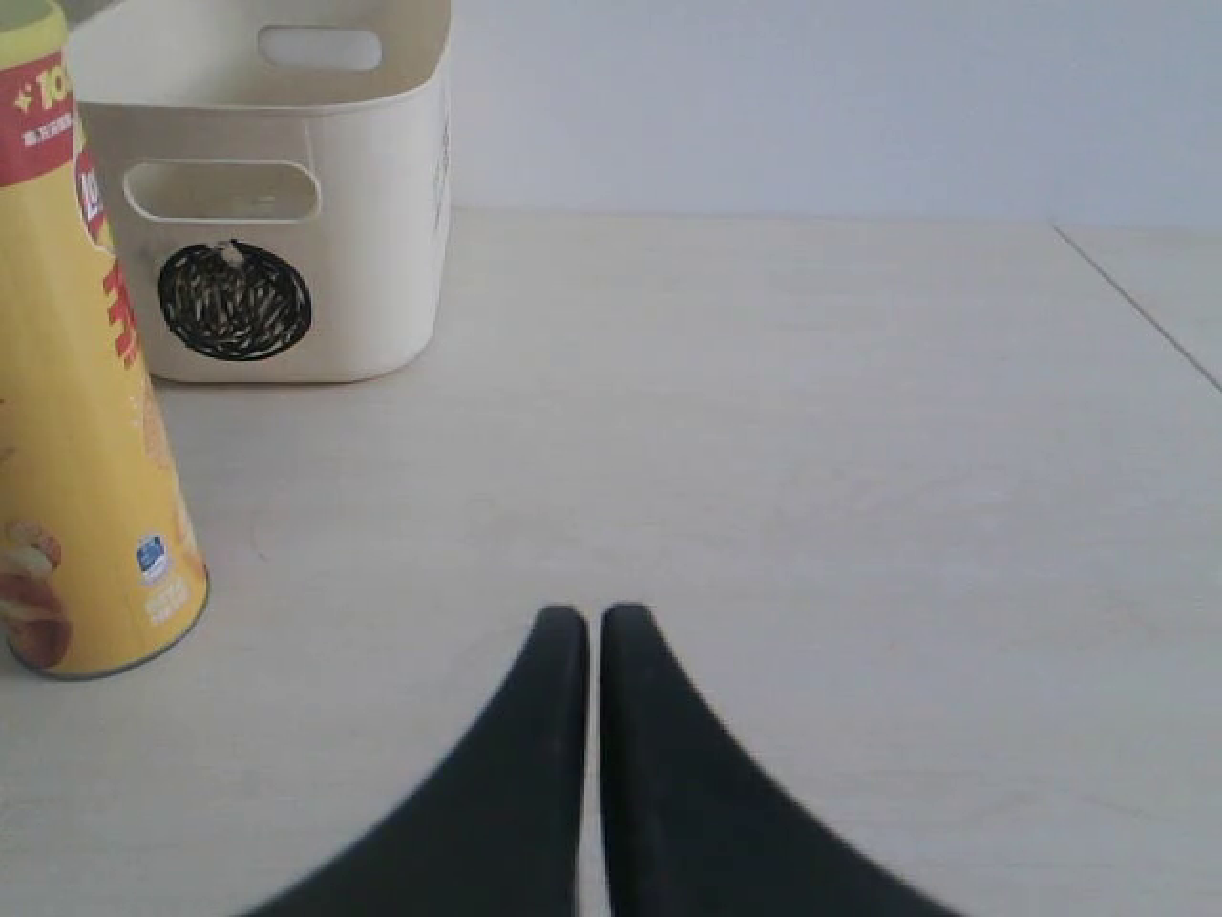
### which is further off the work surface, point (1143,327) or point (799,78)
point (799,78)

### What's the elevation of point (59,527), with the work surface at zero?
2.6 in

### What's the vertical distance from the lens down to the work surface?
10.6 in

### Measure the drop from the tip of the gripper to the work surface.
6.8 in

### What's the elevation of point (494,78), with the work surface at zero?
3.5 in

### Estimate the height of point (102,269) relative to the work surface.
5.6 in

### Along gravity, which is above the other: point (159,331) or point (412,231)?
point (412,231)

